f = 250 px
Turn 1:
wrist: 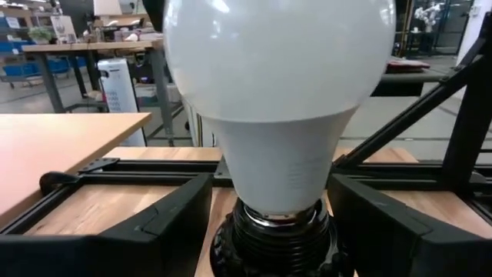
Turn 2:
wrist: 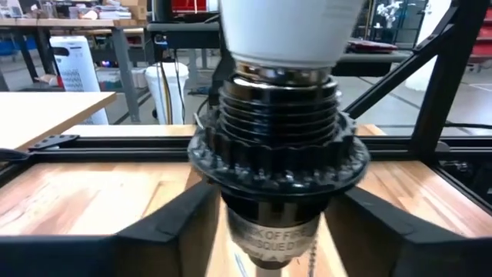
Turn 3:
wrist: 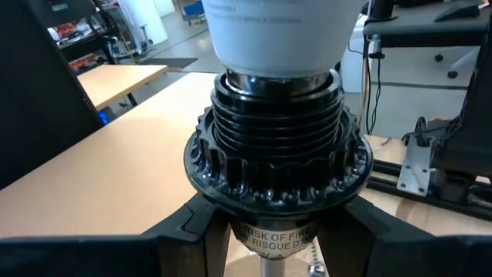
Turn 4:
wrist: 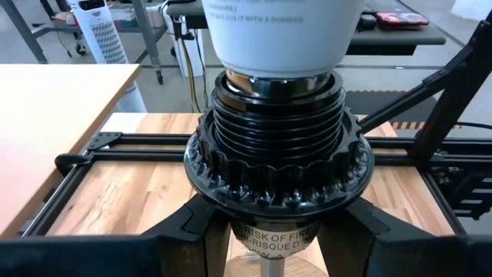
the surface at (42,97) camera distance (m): 0.76
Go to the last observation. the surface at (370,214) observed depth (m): 0.07
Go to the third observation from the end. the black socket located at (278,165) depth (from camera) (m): 0.07
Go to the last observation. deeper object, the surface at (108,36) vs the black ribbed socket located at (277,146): surface at (108,36)
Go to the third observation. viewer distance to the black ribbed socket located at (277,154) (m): 0.07
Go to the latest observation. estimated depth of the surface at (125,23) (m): 2.22
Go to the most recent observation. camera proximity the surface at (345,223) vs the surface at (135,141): surface at (345,223)
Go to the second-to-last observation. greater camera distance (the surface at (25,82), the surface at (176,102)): surface at (176,102)
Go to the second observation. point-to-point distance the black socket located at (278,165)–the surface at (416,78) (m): 4.67
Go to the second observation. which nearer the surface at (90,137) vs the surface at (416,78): surface at (90,137)
